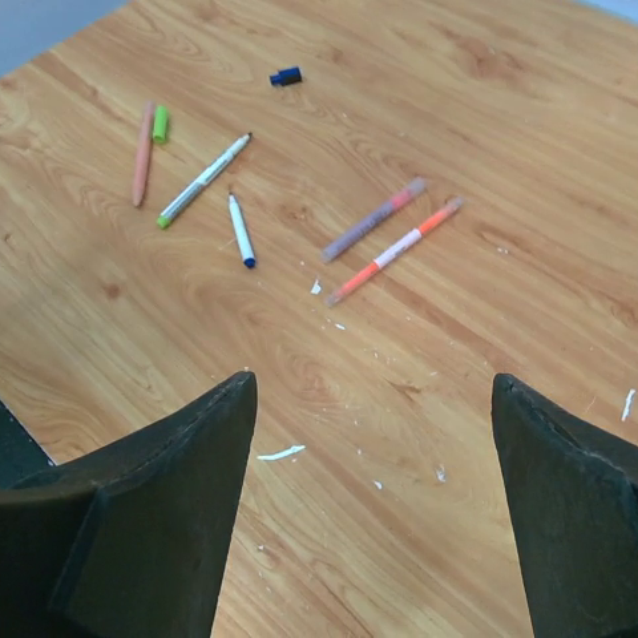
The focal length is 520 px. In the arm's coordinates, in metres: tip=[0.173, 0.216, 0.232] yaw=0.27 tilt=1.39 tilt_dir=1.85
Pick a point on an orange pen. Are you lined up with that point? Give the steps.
Orange pen: at (453, 205)
Spot straight below the gripper: (375, 513)
Error right in the image ≈ 0.067 m
Error up in the image ≈ 0.257 m
Image right, in the arm's axes = (cos(yaw), sin(yaw)) = (cos(0.27), sin(0.27)) = (0.964, 0.267)
Image up, in the arm's axes = (-sin(yaw), cos(yaw)) = (-0.267, 0.964)
Move = error right × image right + error up × image up = 0.067 × (0.964, 0.267) + 0.257 × (-0.267, 0.964) = (-0.004, 0.266) m
New position = tip + move = (0.173, 0.216) + (-0.004, 0.266) = (0.169, 0.482) m
Distance to move = √((-0.004)² + 0.266²) = 0.266 m
Lined up (within 0.02 m)? 0.266 ≥ 0.02, so no
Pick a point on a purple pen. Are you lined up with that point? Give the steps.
Purple pen: at (418, 185)
Spot straight below the gripper: (375, 513)
Error right in the image ≈ 0.036 m
Error up in the image ≈ 0.280 m
Image right, in the arm's axes = (cos(yaw), sin(yaw)) = (cos(0.27), sin(0.27)) = (0.964, 0.267)
Image up, in the arm's axes = (-sin(yaw), cos(yaw)) = (-0.267, 0.964)
Move = error right × image right + error up × image up = 0.036 × (0.964, 0.267) + 0.280 × (-0.267, 0.964) = (-0.040, 0.280) m
New position = tip + move = (0.173, 0.216) + (-0.040, 0.280) = (0.133, 0.496) m
Distance to move = √((-0.040)² + 0.280²) = 0.283 m
Lined up (within 0.02 m)? 0.283 ≥ 0.02, so no
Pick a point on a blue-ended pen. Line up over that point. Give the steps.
Blue-ended pen: at (217, 166)
Spot straight below the gripper: (375, 513)
Error right in the image ≈ -0.153 m
Error up in the image ≈ 0.310 m
Image right, in the arm's axes = (cos(yaw), sin(yaw)) = (cos(0.27), sin(0.27)) = (0.964, 0.267)
Image up, in the arm's axes = (-sin(yaw), cos(yaw)) = (-0.267, 0.964)
Move = error right × image right + error up × image up = -0.153 × (0.964, 0.267) + 0.310 × (-0.267, 0.964) = (-0.230, 0.258) m
New position = tip + move = (0.173, 0.216) + (-0.230, 0.258) = (-0.057, 0.474) m
Distance to move = √((-0.230)² + 0.258²) = 0.346 m
Lined up before the move (within 0.02 m)? 0.346 ≥ 0.02, so no
